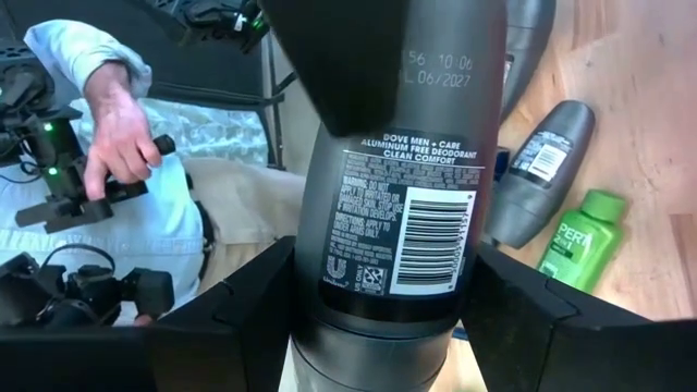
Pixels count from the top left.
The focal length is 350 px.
distance from camera to the green bottle at (579, 236) (cm): 23.7
distance from camera to the labelled tube at (405, 196) (cm): 7.1
distance from camera to the grey tube at (541, 168) (cm): 25.0
distance from camera to the spot at pixel (393, 217) (cm): 7.2
